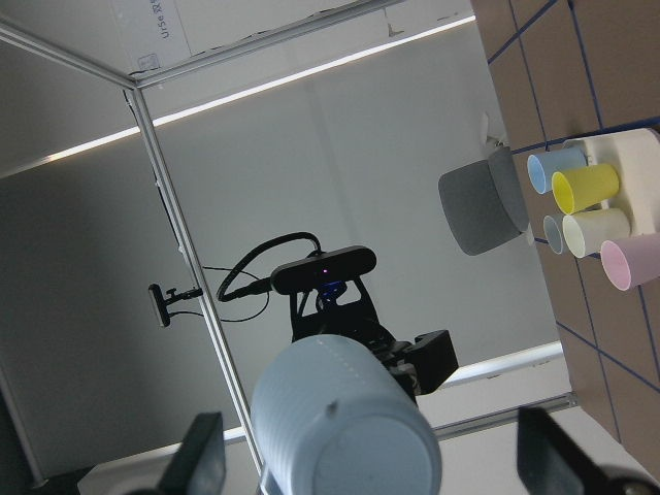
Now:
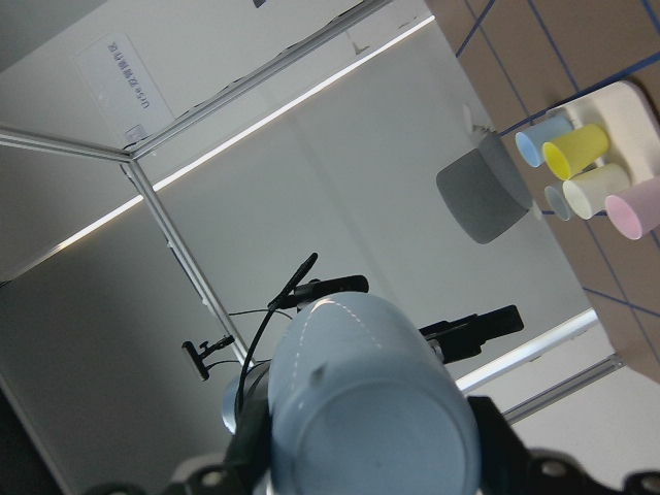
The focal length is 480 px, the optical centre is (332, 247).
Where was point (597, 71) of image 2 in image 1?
[627, 112]
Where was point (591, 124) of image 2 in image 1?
[606, 164]
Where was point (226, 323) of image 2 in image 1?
[198, 275]
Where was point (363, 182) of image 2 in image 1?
[366, 166]
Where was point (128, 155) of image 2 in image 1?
[133, 82]
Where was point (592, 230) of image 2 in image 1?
[581, 269]
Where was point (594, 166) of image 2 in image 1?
[599, 207]
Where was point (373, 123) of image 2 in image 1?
[390, 110]
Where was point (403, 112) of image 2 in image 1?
[422, 106]
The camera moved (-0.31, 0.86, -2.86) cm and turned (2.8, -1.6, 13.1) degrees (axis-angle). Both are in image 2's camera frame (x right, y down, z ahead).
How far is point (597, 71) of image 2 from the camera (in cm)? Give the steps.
Same point in image 1: (627, 112)
Lens distortion: small
With the camera's turn undone = (627, 112) rotated by (-2.8, 1.6, -13.1) degrees = (605, 70)
Shift in x = 605 − 597 = 8 px, too small to triangulate
Estimated depth ≈ 73.6 cm
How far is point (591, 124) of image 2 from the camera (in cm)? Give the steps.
Same point in image 1: (606, 164)
Lens distortion: small
With the camera's turn undone = (606, 164) rotated by (-2.8, 1.6, -13.1) degrees = (597, 125)
Shift in x = 597 − 591 = 6 px, too small to triangulate
Estimated depth ≈ 81.7 cm
